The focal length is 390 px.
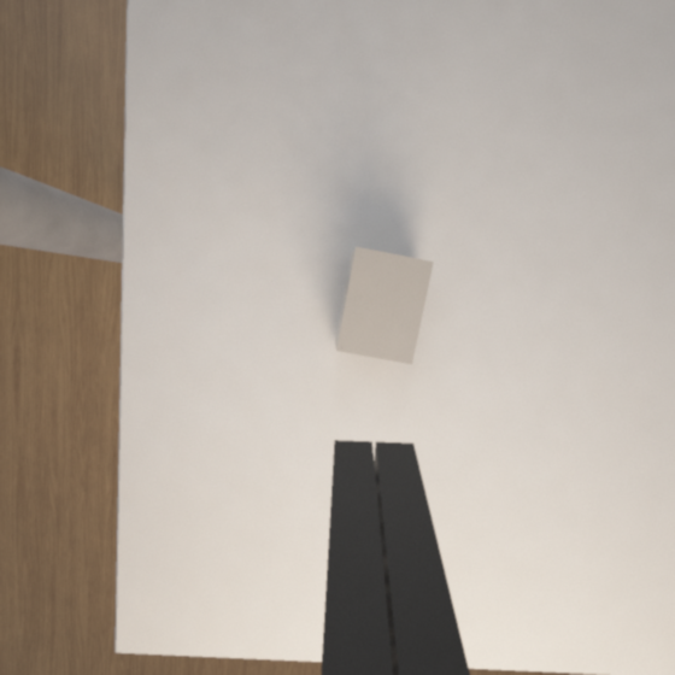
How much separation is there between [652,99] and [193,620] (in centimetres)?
43.9

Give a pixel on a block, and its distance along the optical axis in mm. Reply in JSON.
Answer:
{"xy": [382, 305], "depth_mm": 204}

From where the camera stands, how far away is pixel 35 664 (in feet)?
3.935

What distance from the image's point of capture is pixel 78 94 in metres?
1.021

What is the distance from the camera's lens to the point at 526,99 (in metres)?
0.229

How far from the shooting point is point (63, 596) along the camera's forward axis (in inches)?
46.33

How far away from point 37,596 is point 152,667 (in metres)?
0.414

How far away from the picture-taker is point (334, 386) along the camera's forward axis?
0.805 ft

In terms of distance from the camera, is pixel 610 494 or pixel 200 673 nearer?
pixel 610 494

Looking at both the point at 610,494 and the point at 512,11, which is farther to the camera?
the point at 610,494

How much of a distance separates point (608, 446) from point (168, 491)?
28.9cm

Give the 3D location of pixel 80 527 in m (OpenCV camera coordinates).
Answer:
(-0.767, 0.566, 1.154)

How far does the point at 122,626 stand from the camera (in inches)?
10.22

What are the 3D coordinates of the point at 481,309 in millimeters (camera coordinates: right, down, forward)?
(90, -18, 243)

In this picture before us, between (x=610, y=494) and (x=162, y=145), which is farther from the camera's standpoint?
(x=610, y=494)

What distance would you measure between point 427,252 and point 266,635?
0.276m

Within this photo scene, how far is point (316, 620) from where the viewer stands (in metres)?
0.263

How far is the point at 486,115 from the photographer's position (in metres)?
0.230
